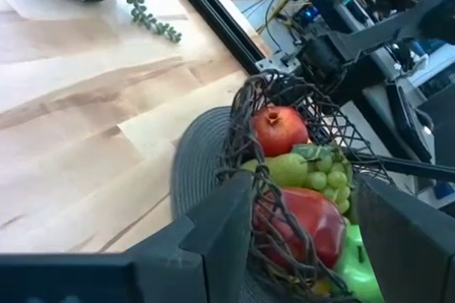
What offset, measured in the gripper's frame, separates the fingertips from the green apple near column 354, row 269?
[1] right 6.9cm, down 18.7cm and forward 16.3cm
[2] left 6.9cm, down 18.7cm and forward 16.3cm
[3] right 6.9cm, up 18.7cm and forward 16.3cm
[4] left 6.9cm, up 18.7cm and forward 16.3cm
1
Depth reading at the red apple near column 277, row 122?
[1] 42.6cm
[2] 22.3cm
1
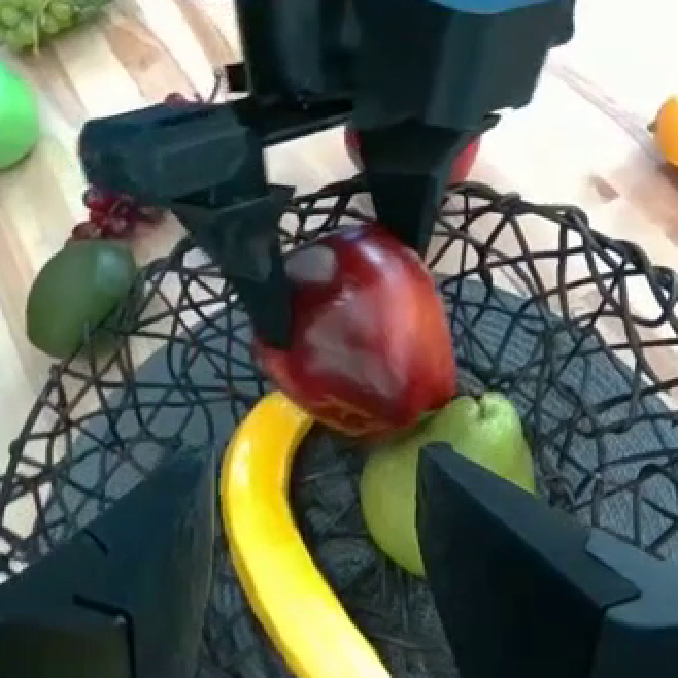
Depth reading at the yellow banana near column 332, row 658?
[1] 15.6cm
[2] 50.4cm
[3] 28.1cm
3
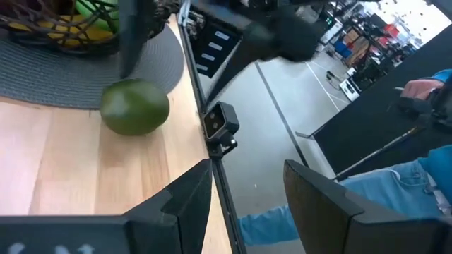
Depth reading at the basket near column 69, row 27?
[1] 18.8cm
[2] 28.4cm
[3] 42.9cm
[4] 64.8cm
2
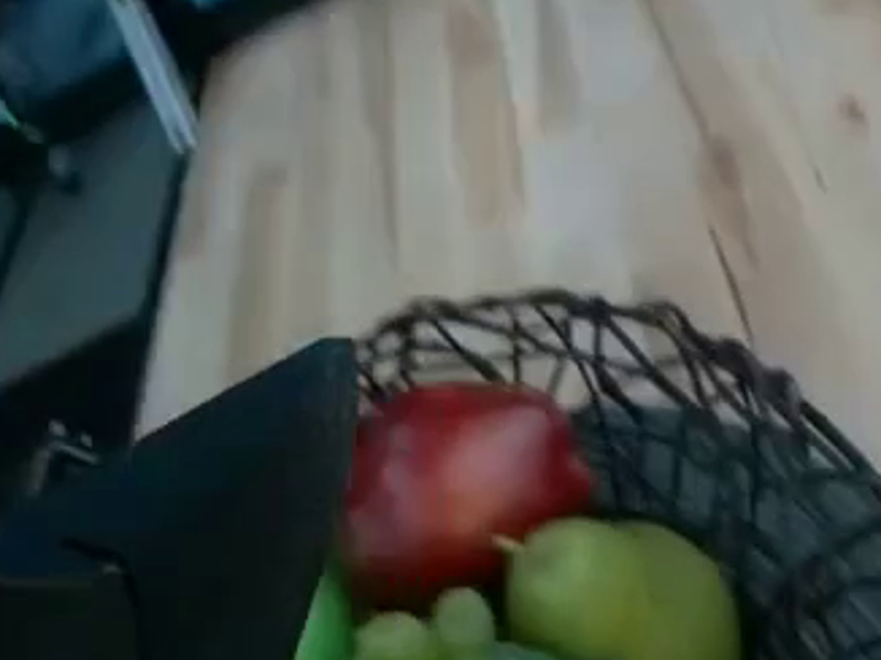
Depth reading at the basket near column 725, row 461?
[1] 142.3cm
[2] 32.5cm
[3] 15.6cm
[4] 68.0cm
2
